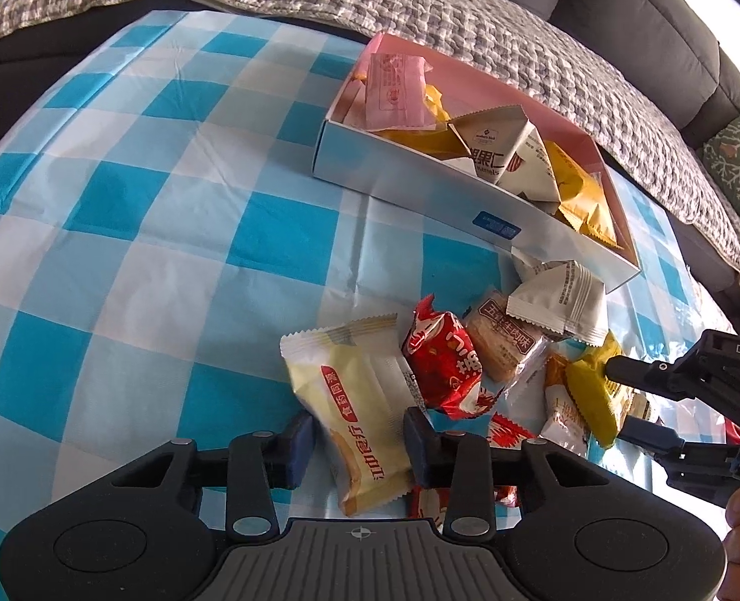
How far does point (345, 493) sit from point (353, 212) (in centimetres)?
16.4

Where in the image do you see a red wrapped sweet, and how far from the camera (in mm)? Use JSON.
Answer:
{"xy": [442, 363], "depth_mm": 161}

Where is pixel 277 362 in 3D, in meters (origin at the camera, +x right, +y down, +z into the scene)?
(-0.044, 0.029, 0.171)

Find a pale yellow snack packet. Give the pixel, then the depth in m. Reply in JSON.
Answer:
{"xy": [357, 422], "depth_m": 0.134}

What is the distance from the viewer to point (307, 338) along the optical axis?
149mm

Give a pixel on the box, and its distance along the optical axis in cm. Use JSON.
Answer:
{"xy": [412, 183], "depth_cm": 22.2}

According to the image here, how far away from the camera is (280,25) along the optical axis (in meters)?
0.33

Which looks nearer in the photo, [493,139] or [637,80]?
[493,139]

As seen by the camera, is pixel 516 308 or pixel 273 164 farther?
pixel 273 164

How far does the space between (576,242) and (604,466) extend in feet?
0.50

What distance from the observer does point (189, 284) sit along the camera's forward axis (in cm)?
17.4

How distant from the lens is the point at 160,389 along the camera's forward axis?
146mm

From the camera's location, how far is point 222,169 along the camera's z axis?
21.4 centimetres

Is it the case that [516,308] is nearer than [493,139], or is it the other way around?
[516,308]

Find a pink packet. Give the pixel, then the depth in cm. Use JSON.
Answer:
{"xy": [397, 91], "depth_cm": 20.0}

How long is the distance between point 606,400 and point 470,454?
0.14 meters

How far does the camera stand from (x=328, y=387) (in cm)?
13.9

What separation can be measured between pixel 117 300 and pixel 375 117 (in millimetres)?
171

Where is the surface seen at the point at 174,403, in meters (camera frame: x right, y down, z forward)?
(-0.088, 0.045, 0.145)

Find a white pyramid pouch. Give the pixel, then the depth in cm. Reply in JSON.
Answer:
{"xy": [561, 303], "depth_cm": 19.0}

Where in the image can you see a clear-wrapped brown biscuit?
(504, 343)

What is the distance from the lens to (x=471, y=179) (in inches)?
8.22

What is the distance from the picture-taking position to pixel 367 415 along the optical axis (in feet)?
0.45
